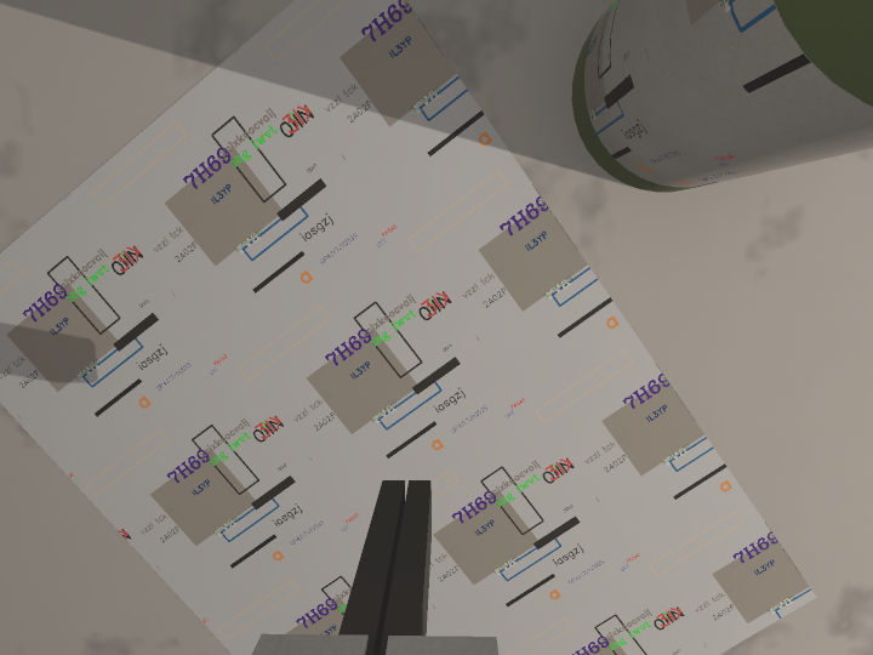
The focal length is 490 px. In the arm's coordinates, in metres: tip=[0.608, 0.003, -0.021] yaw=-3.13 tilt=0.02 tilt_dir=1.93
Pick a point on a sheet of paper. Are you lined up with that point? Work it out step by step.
Sheet of paper: at (361, 349)
Spot straight below the gripper: (419, 417)
Offset right in the image ~ -0.021 m
Offset up in the image ~ 0.026 m
Image right, in the arm's axes = (cos(yaw), sin(yaw)) = (cos(-3.13), sin(-3.13)) = (-1.000, -0.012)
Image up, in the arm's axes = (-sin(yaw), cos(yaw)) = (0.012, -1.000)
Move = offset right * image right + offset up * image up = -0.021 * (-1.000, -0.012) + 0.026 * (0.012, -1.000) = (0.021, -0.026) m
Goal = tip + move = (0.608, 0.003) + (0.021, -0.026) = (0.629, -0.023) m
Distance to move = sqrt(0.021**2 + (-0.026)**2) = 0.033 m
Lined up (within 0.02 m)? 0.033 >= 0.02, so no
